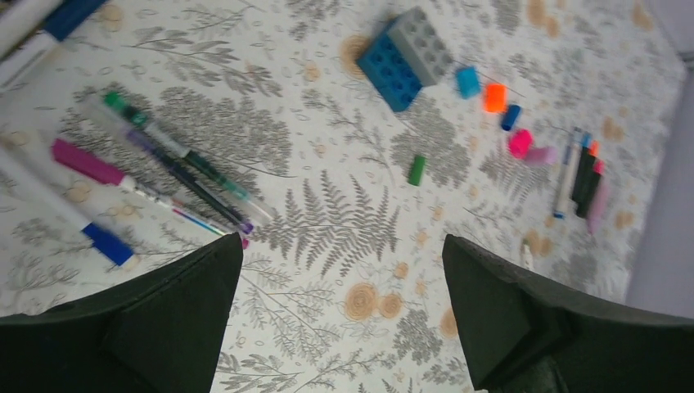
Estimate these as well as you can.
Forward distance along the gripper's axis, fingertips to the slim blue plastic cap at x=111, y=247? Tell me briefly.
Close to 43 millimeters.
Forward distance along the gripper's axis, fingertips to the blue-and-grey block at x=417, y=42? Tell me briefly.
Close to 221 millimeters.
Gripper needs to go left or right to reach the slim blue plastic cap at x=111, y=247? Answer in a sentence.
That's left.
Determine whether the blue-and-grey block at x=417, y=42 is positioned to the right of the gripper in the frame. Answer yes or no.
yes
